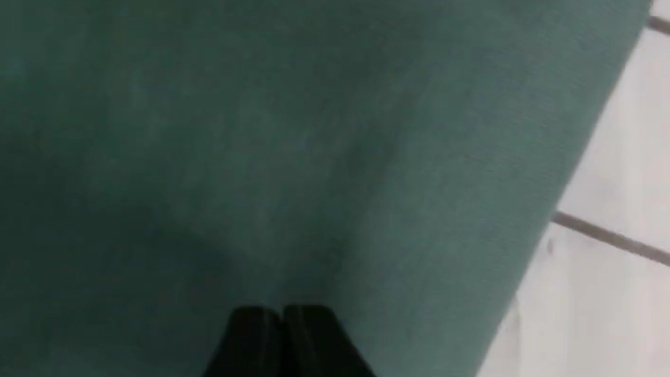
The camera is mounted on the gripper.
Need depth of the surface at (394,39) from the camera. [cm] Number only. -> 14.1
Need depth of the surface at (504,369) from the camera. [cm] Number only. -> 18.4
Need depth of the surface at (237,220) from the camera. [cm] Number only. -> 15.2
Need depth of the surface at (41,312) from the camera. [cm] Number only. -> 15.8
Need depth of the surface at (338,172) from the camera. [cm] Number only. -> 14.7
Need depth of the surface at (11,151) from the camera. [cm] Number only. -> 15.3
